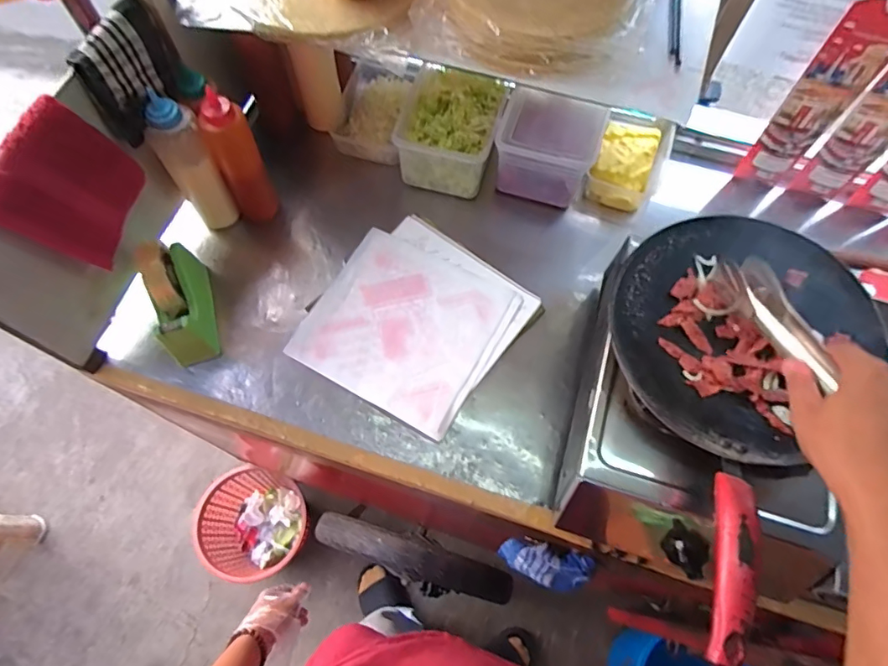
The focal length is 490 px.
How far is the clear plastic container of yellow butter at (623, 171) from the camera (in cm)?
80.2
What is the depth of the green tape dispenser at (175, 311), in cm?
67.4
